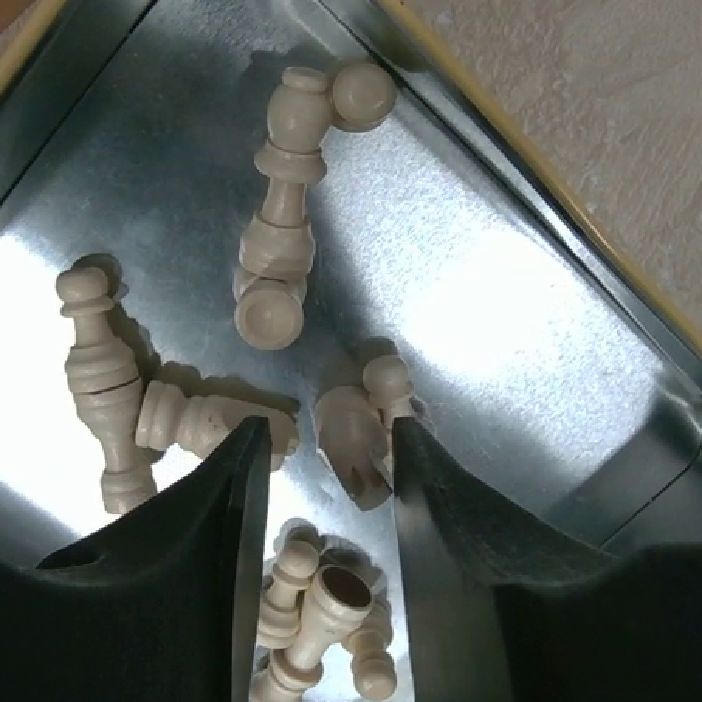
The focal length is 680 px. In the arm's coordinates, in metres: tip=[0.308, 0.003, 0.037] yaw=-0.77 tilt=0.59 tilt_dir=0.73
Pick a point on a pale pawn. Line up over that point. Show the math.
Pale pawn: pixel (191, 423)
Where the gripper would land: (327, 397)
Error right in the picture ≈ -0.033 m
Error up in the picture ≈ -0.002 m
Picture right, in the arm's axes = (cos(yaw), sin(yaw)) = (cos(-0.77), sin(-0.77)) = (0.718, -0.696)
Picture up, in the arm's axes = (-sin(yaw), cos(yaw)) = (0.696, 0.718)
Move = error right * picture right + error up * picture up = -0.033 * (0.718, -0.696) + (-0.002) * (0.696, 0.718) = (-0.025, 0.022) m
Goal = tip + move = (0.308, 0.003) + (-0.025, 0.022) = (0.283, 0.025) m
Distance to move = sqrt((-0.025)^2 + 0.022^2) = 0.033 m
Lined up before the move (within 0.02 m)? 0.033 >= 0.02, so no
